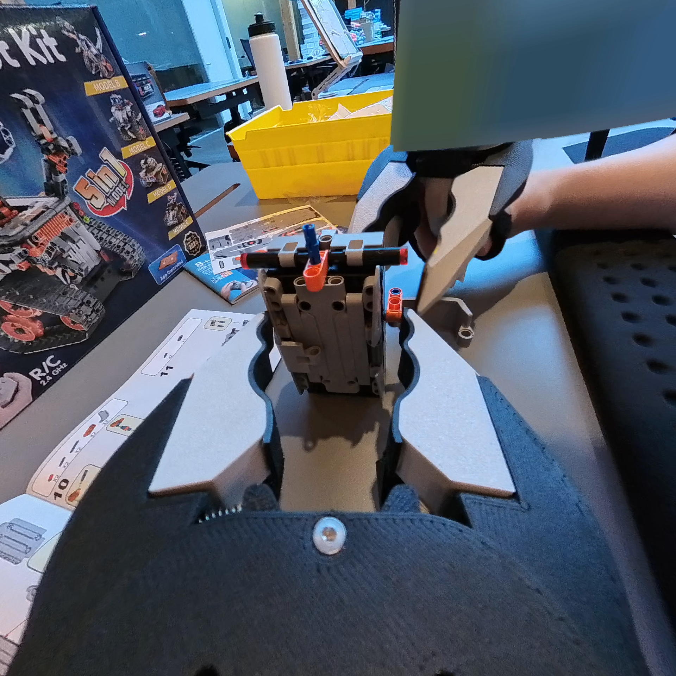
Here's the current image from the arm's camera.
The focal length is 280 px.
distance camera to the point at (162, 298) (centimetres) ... 33
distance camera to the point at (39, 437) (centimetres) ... 22
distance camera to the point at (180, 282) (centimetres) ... 34
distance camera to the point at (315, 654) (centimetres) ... 4
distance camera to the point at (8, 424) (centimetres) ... 23
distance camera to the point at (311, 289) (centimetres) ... 12
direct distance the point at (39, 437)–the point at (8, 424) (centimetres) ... 4
